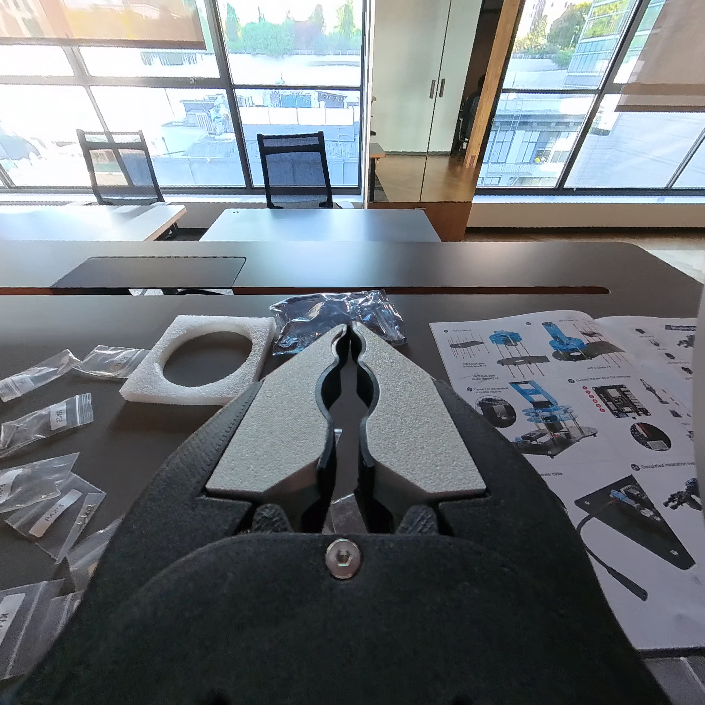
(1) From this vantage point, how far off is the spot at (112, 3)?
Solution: 2.26 m
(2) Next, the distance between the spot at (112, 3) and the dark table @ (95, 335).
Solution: 3.61 m
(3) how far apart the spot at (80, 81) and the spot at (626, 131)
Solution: 5.04 m
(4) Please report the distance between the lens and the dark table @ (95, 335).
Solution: 0.34 m
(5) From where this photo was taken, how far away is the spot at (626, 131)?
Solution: 2.89 m
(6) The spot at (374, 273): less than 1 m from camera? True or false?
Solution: true
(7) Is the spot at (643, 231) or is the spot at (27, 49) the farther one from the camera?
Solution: the spot at (643, 231)
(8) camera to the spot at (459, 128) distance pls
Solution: 2.35 m
